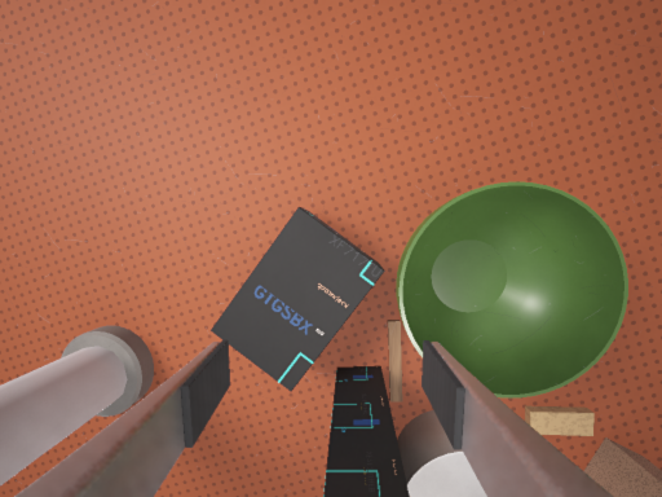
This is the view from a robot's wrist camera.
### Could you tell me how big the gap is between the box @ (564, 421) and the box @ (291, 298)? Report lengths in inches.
7.7 in

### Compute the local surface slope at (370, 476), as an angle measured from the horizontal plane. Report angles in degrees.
90°

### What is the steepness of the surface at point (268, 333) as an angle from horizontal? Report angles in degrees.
0°

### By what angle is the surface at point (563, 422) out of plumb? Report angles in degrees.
90°

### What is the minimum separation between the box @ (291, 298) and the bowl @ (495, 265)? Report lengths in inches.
0.4 in

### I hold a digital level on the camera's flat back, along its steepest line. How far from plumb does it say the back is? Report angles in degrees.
84°

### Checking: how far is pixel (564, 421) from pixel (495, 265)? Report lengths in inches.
6.2 in

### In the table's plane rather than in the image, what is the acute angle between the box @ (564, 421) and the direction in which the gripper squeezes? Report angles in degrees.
1°

